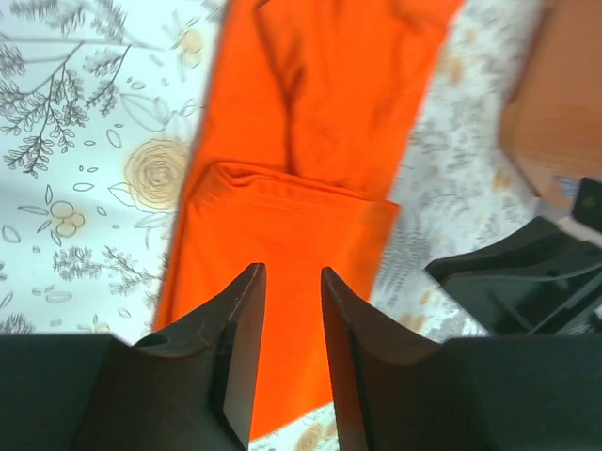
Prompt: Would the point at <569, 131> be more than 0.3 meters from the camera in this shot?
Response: Yes.

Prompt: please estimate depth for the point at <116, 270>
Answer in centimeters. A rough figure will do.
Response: 20 centimeters.

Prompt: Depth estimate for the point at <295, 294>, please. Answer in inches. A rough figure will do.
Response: 11 inches.

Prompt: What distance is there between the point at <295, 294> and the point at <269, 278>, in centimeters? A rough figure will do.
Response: 3 centimeters.

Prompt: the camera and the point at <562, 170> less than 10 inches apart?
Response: No.

